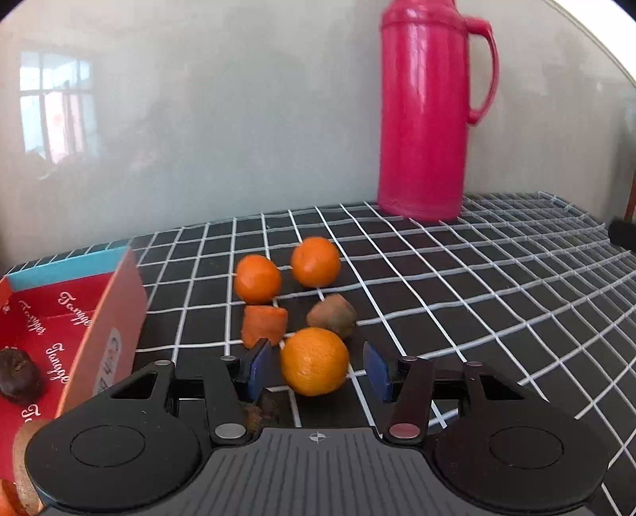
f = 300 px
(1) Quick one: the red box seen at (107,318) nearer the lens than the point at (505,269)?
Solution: yep
